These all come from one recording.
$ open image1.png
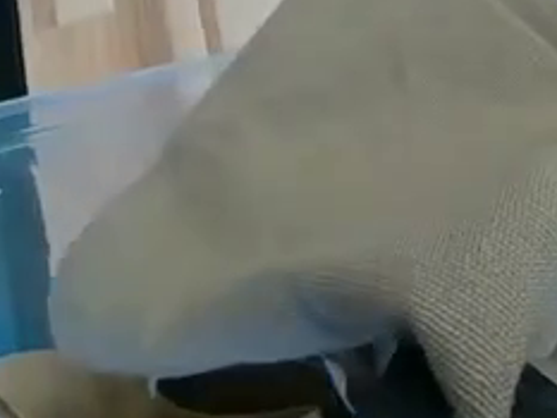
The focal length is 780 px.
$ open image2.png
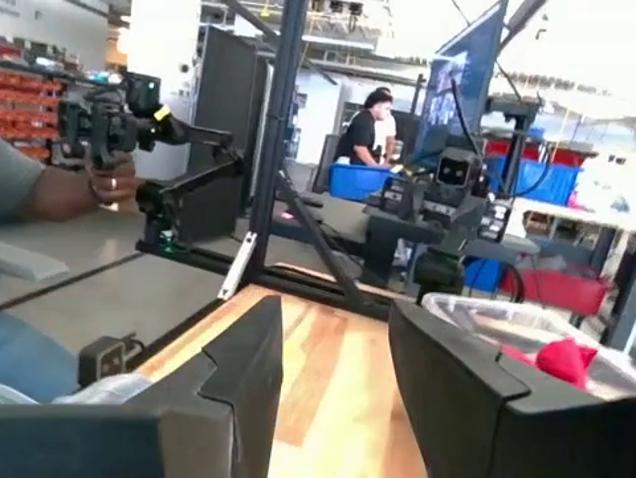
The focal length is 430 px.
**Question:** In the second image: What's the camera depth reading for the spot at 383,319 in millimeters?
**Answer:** ~848mm

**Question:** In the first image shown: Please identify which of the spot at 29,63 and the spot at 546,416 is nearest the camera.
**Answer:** the spot at 546,416

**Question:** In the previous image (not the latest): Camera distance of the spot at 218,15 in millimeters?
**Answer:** ~390mm

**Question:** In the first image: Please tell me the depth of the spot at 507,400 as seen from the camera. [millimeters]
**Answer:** ~79mm

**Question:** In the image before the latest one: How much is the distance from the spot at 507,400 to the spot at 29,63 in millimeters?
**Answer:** ~384mm

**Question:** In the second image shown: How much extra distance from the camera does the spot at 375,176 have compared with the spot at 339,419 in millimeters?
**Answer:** ~2064mm

